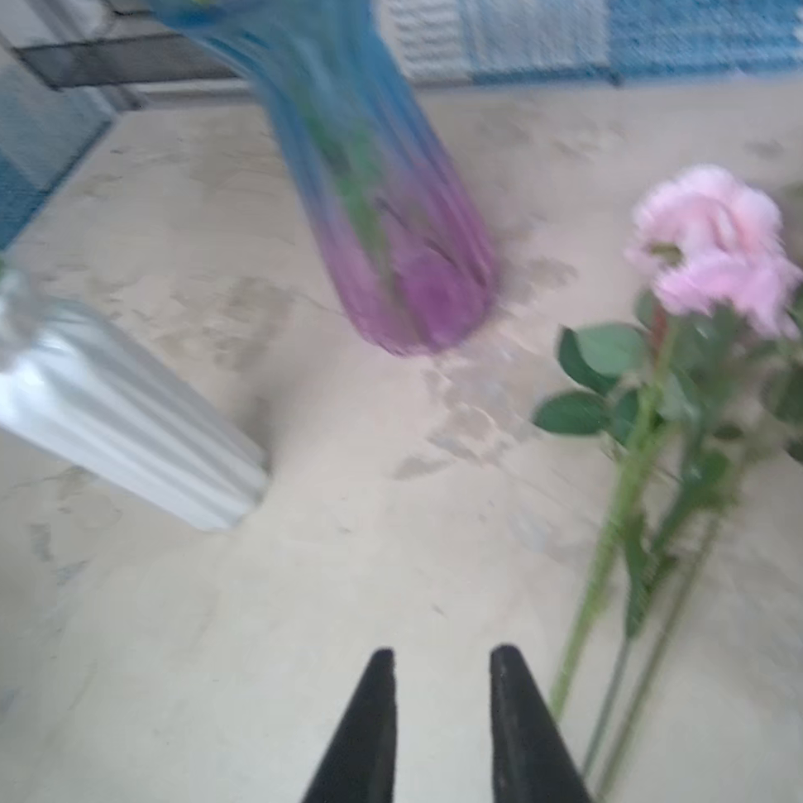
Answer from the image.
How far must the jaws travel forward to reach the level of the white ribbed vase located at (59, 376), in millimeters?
148 millimeters

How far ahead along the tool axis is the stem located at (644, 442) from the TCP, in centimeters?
19.3 centimeters

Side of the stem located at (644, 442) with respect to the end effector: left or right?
Right

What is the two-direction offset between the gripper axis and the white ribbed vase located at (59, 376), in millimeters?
Left 167 millimeters, down 21 millimeters

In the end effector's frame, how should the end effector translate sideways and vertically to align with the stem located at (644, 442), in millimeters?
Right 106 millimeters, down 80 millimeters

